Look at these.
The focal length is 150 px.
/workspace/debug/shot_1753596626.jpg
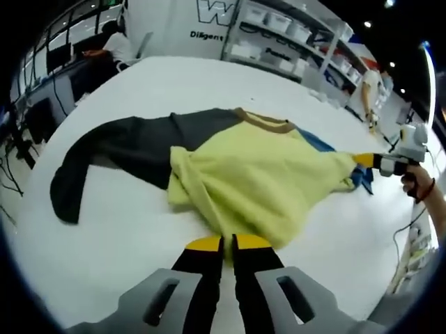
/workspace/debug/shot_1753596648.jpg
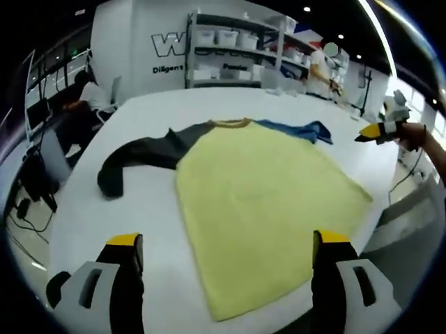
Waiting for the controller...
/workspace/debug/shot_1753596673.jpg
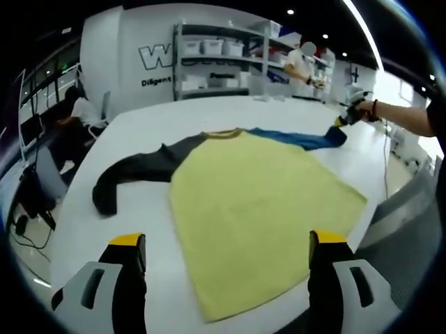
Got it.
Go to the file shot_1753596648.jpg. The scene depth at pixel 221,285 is 12.0cm.
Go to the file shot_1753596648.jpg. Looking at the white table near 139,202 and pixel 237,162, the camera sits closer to the white table near 139,202.
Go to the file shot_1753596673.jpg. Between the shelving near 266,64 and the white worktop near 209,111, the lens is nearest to the white worktop.
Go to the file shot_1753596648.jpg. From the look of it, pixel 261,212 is 19.9cm from the camera.
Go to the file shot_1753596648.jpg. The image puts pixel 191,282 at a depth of 12.1cm.
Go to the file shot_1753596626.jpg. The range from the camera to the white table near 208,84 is 38.3cm.
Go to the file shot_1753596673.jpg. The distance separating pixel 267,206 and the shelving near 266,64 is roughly 271.8cm.
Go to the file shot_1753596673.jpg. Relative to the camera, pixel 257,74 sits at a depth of 270.3cm.
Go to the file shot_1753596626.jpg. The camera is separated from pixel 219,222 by 11.9cm.
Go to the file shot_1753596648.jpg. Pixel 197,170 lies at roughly 26.0cm from the camera.
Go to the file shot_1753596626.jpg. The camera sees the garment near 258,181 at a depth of 13.7cm.
